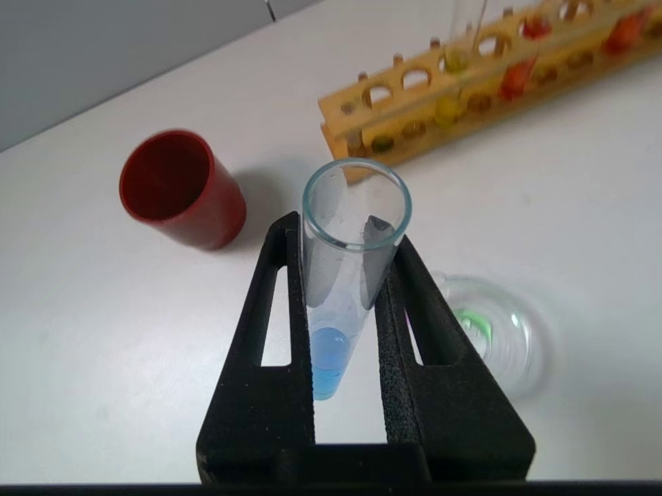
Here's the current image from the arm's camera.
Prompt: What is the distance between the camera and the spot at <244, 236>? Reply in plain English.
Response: It's about 414 mm away.

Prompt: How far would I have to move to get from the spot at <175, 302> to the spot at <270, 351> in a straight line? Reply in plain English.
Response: That's roughly 106 mm.

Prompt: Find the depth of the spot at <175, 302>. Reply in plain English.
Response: Estimated at 406 mm.

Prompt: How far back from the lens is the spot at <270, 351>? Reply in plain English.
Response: Roughly 373 mm.

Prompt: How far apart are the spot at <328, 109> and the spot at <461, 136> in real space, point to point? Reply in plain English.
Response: Roughly 137 mm in a straight line.

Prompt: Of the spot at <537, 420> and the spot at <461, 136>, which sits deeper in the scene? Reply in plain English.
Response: It would be the spot at <461, 136>.

